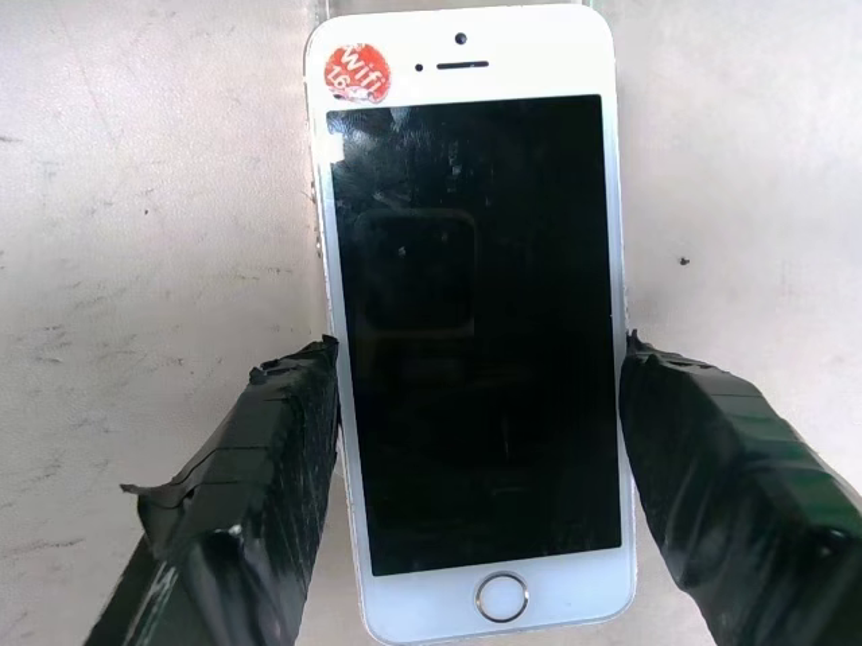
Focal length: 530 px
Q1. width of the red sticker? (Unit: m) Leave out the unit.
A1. 0.011

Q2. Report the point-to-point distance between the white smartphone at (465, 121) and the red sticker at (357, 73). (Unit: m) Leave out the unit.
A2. 0.020

